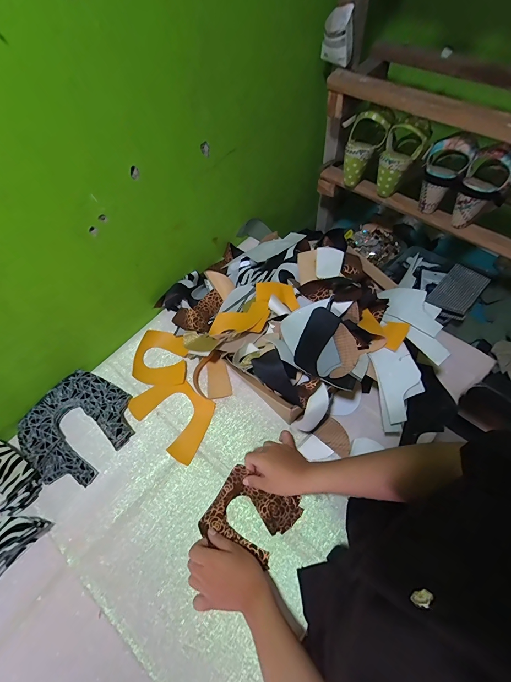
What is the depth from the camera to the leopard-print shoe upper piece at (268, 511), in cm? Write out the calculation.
Edges: (222, 486), (292, 526)
True size across the line of sight ≈ 13.5 cm
Size in the image = sqrt((292 - 222)^2 + (526 - 486)^2) = 81 px
Focal length ≈ 320 px
Depth = focal length * true size / size in the image = 320 * 13.5 / 81 = 53.3 cm
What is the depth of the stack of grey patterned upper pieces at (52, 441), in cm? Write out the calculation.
Edges: (125, 391), (43, 483)
True size across the line of sight ≈ 23.4 cm
Size in the image = sqrt((125 - 43)^2 + (483 - 391)^2) = 123 px
Depth = focal length * true size / size in the image = 320 * 23.4 / 123 = 60.9 cm
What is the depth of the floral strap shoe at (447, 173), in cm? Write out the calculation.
Edges: (473, 137), (418, 208)
True size across the line of sight ≈ 17.8 cm
Size in the image = sqrt((473 - 418)^2 + (208 - 137)^2) = 90 px
Depth = focal length * true size / size in the image = 320 * 17.8 / 90 = 63.3 cm
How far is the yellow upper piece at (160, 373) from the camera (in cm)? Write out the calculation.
Edges: (159, 330), (159, 385)
True size across the line of sight ≈ 11.6 cm
Size in the image = 385 - 330 = 55 px
Depth = focal length * true size / size in the image = 320 * 11.6 / 55 = 67.5 cm
